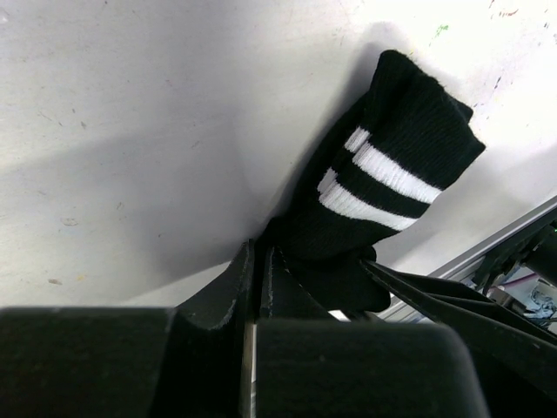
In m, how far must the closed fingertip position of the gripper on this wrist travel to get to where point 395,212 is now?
0.061

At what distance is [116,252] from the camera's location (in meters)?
0.117

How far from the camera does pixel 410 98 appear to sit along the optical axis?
123 mm

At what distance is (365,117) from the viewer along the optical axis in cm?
12.7

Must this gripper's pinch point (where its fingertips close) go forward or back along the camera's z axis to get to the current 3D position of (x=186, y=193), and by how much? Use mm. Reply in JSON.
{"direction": "back", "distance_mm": 31}

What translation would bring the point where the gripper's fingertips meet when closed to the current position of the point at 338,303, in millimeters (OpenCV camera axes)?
(36, 27, 17)

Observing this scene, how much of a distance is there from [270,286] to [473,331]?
110 mm

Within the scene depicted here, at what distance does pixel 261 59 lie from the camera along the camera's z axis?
4.08 inches

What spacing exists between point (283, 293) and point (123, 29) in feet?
0.251

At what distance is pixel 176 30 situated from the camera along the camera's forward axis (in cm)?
8.7

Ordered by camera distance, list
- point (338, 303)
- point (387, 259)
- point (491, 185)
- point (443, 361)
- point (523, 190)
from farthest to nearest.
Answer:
point (523, 190), point (491, 185), point (387, 259), point (338, 303), point (443, 361)

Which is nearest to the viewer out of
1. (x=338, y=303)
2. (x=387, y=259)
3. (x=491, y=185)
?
(x=338, y=303)

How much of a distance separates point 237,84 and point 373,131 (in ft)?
0.179

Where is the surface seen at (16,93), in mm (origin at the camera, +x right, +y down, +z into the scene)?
(-60, -27, 77)

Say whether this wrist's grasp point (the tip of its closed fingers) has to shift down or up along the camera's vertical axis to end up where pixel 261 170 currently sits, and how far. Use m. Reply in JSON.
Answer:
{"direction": "up", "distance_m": 0.033}

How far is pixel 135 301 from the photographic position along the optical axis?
13.6 cm

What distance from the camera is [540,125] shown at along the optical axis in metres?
0.245

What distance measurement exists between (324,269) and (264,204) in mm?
47

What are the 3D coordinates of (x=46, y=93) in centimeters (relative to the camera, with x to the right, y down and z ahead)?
(-5.5, -2.8, 8.0)

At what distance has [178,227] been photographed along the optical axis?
0.411 feet

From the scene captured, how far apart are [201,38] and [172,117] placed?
0.076ft

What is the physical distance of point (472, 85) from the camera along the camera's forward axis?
0.170 m

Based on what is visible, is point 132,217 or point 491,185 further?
point 491,185

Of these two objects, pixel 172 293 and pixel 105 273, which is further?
pixel 172 293

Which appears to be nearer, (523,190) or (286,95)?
(286,95)

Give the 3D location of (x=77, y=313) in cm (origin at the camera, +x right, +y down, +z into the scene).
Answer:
(-2.0, 1.0, 3.4)

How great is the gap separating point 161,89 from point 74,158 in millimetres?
30
